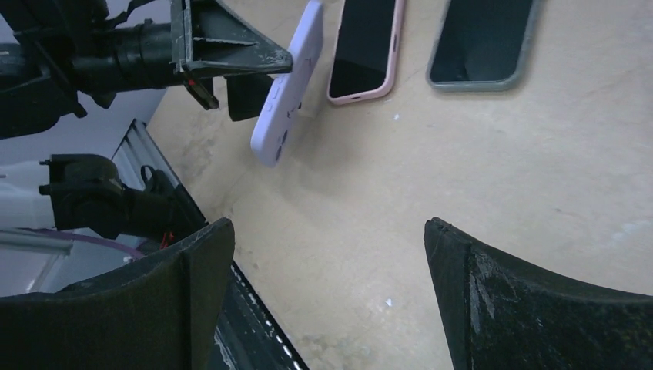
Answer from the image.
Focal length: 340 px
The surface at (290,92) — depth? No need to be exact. About 29 cm from the camera.
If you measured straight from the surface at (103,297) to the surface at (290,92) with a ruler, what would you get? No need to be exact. Approximately 25 cm.
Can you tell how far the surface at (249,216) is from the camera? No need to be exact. Depth: 39 cm.
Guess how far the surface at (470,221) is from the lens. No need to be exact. It's about 25 cm away.
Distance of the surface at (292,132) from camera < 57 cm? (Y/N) Y.
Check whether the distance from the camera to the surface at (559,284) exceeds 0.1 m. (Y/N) N.
